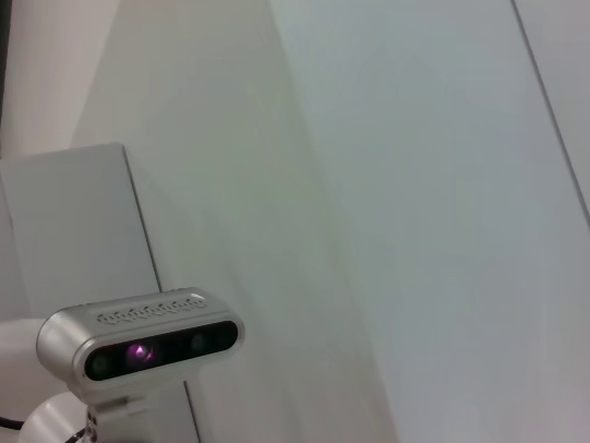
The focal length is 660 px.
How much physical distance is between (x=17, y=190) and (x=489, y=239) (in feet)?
3.928

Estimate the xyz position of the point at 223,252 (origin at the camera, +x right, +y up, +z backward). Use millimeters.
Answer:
(-140, -61, -1292)

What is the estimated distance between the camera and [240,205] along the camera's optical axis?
118.5 cm

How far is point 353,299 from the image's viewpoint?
34.43 inches

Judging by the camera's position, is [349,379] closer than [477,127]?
No

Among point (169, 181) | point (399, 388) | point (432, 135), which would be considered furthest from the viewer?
point (169, 181)

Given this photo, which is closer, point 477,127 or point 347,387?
point 477,127

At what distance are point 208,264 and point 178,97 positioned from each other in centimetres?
34.0

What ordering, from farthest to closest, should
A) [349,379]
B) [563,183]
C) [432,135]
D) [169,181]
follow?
[169,181] > [349,379] > [432,135] > [563,183]

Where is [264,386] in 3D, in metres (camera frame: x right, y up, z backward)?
(-0.060, -0.325, -1.306)

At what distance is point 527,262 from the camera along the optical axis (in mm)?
605

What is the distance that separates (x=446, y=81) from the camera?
0.650 metres

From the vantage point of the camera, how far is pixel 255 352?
1300mm

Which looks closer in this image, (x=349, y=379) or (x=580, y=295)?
(x=580, y=295)

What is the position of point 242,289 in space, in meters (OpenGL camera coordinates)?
(-0.099, -0.130, -1.260)

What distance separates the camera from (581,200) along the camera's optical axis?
0.545 meters

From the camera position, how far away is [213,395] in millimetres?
1580

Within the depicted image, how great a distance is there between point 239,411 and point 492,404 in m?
0.858

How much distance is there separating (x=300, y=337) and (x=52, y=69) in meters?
1.407

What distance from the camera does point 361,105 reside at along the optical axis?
2.543 ft

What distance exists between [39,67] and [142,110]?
3.066 ft

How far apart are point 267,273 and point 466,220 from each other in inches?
21.79

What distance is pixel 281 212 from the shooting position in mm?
1066
